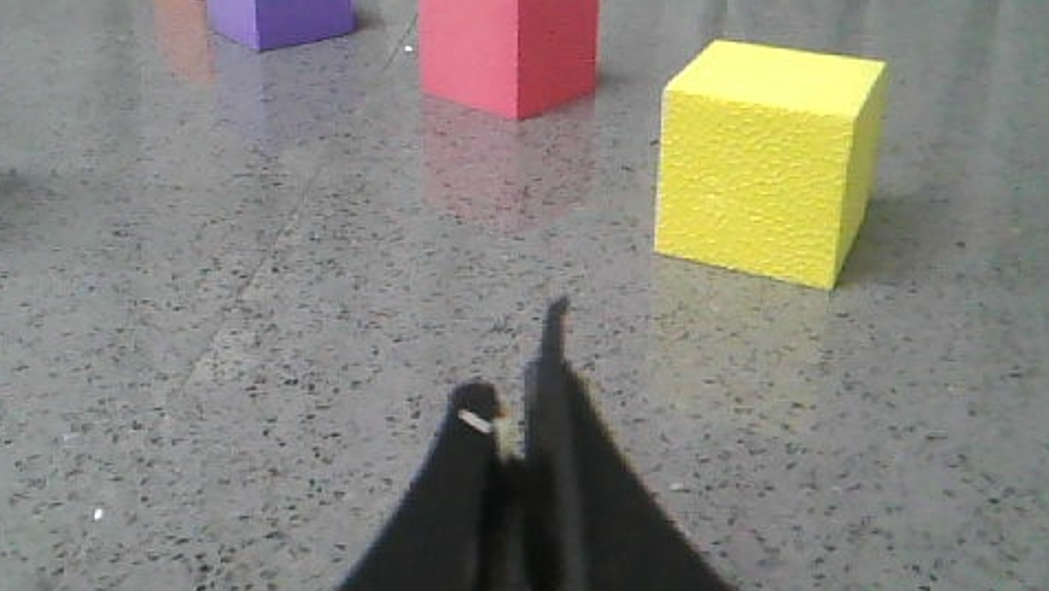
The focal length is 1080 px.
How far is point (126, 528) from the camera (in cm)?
24.6
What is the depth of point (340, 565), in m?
0.235
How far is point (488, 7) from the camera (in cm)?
47.6
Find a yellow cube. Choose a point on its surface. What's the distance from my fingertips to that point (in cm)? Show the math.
Where the fingertips would meet: at (527, 461), depth ≈ 11.7 cm
Yellow cube: at (772, 159), depth ≈ 33.7 cm
Ahead = object depth − fingertip depth = 33.7 − 11.7 = 22.0 cm
Right of the fingertips ≈ 8.2 cm
Down from the fingertips ≈ -3.3 cm
Distance = √(ahead² + right² + down²) = √(22.0² + 8.2² + (-3.3)²) = 23.7 cm
